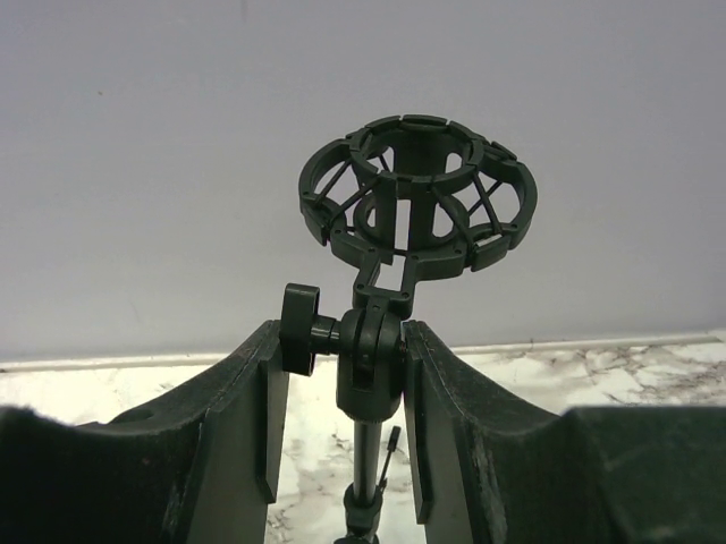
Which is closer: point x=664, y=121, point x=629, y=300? point x=664, y=121
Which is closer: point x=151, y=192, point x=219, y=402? point x=219, y=402
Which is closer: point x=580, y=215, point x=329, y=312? point x=580, y=215
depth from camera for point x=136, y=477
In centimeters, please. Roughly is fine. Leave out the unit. 5
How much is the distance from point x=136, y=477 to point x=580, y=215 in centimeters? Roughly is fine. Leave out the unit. 37
